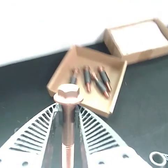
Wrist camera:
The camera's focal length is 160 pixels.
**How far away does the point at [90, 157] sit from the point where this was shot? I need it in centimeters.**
Approximately 7.8 cm.

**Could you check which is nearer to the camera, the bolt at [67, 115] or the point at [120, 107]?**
The bolt at [67, 115] is the nearer one.

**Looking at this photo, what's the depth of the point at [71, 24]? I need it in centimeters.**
About 46.6 cm from the camera.

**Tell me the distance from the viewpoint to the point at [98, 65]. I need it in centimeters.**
It's roughly 50.1 cm from the lens.

